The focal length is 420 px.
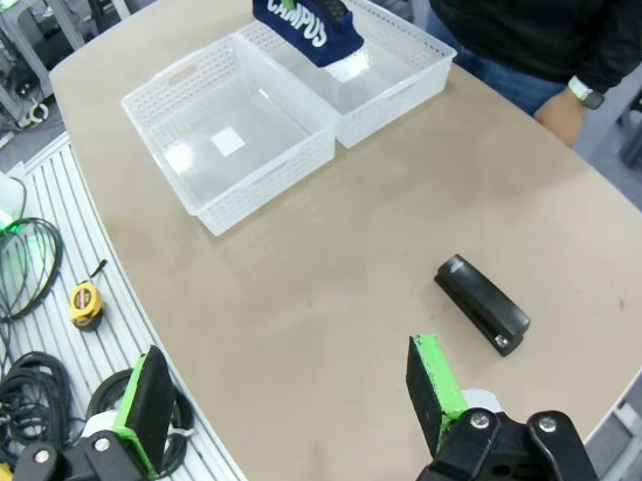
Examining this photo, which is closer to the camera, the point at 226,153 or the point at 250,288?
the point at 250,288

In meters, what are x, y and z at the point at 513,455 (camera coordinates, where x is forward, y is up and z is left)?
(0.087, -0.053, -0.047)

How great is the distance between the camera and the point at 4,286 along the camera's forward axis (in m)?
0.714

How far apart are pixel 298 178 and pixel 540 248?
0.321 meters

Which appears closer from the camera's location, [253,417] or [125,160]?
[253,417]

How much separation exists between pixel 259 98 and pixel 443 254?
1.231 ft

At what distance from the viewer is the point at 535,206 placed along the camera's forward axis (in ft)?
1.626

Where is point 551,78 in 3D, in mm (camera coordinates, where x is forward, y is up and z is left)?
(606, 276, -387)

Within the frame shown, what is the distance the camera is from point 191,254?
0.522 m

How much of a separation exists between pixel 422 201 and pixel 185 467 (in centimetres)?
48.9

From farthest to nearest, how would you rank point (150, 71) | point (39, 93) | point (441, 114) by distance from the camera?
point (39, 93) > point (150, 71) > point (441, 114)

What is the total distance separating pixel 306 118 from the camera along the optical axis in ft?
1.861

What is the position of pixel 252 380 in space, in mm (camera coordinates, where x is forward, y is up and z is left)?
(437, -151, 75)

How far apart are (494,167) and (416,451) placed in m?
0.369

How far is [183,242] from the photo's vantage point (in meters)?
0.531

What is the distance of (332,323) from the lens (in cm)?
45.7

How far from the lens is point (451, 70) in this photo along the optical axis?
0.627 meters

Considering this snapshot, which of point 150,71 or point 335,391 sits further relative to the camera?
point 150,71

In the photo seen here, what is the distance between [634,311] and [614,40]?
0.368 metres

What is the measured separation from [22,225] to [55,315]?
0.832 feet

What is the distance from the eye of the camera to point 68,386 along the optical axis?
1.942 feet

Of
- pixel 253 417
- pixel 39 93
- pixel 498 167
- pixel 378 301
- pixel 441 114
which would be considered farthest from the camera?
pixel 39 93

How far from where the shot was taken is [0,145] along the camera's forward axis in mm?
2075
